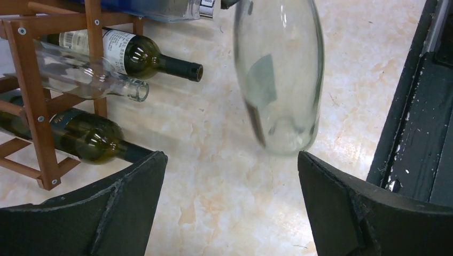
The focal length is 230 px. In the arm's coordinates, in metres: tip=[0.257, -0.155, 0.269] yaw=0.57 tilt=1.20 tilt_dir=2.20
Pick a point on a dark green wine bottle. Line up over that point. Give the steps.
Dark green wine bottle: pixel (132, 53)
Spot straight below the gripper: (250, 187)
Error right in the image: about -0.178 m
Error up in the image: about 0.200 m
Image right, in the arm's axes = (cos(yaw), sin(yaw)) = (cos(0.57), sin(0.57)) = (0.842, 0.540)
Image up, in the arm's axes = (-sin(yaw), cos(yaw)) = (-0.540, 0.842)
Move = error right * image right + error up * image up = -0.178 * (0.842, 0.540) + 0.200 * (-0.540, 0.842) = (-0.258, 0.072) m
Target = tip + move = (0.257, -0.155) + (-0.258, 0.072) = (-0.001, -0.083) m
Distance to move = sqrt((-0.258)^2 + 0.072^2) = 0.268 m
Lined up already (within 0.02 m)? 0.268 >= 0.02, so no
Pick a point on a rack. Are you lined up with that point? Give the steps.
Rack: pixel (70, 17)
Spot straight below the gripper: (250, 187)
Error right in the image: about -0.220 m
Error up in the image: about 0.202 m
Image right, in the arm's axes = (cos(yaw), sin(yaw)) = (cos(0.57), sin(0.57)) = (0.842, 0.540)
Image up, in the arm's axes = (-sin(yaw), cos(yaw)) = (-0.540, 0.842)
Move = error right * image right + error up * image up = -0.220 * (0.842, 0.540) + 0.202 * (-0.540, 0.842) = (-0.294, 0.051) m
Target = tip + move = (0.257, -0.155) + (-0.294, 0.051) = (-0.037, -0.104) m
Distance to move = sqrt((-0.294)^2 + 0.051^2) = 0.298 m
Lined up (within 0.02 m)? 0.298 >= 0.02, so no
